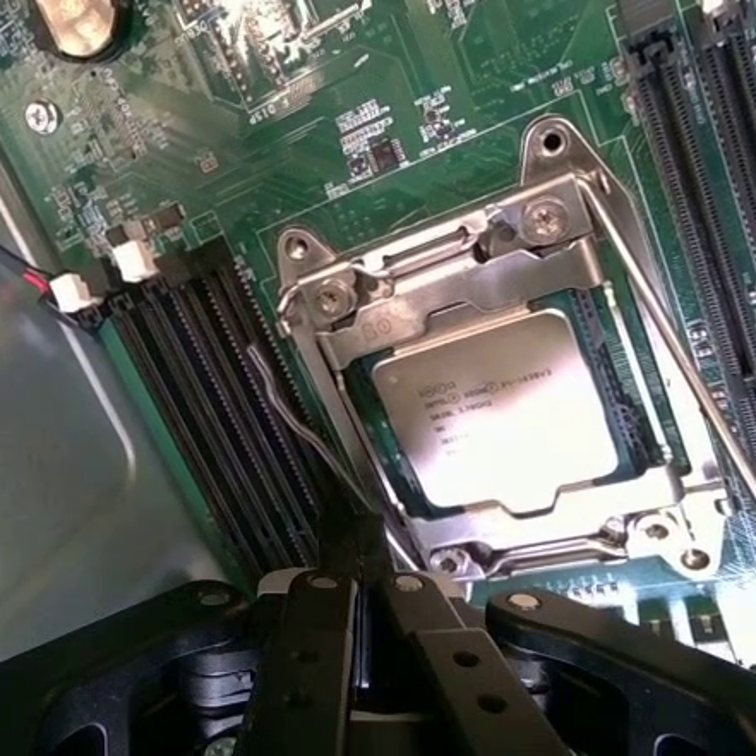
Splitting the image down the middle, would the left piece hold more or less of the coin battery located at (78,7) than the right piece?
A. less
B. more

B

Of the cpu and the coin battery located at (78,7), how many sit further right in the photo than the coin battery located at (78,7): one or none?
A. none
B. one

B

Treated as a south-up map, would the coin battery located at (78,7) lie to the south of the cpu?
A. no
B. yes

B

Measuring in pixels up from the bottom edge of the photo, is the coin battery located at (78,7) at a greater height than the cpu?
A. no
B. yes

B

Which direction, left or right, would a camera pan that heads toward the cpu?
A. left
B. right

B

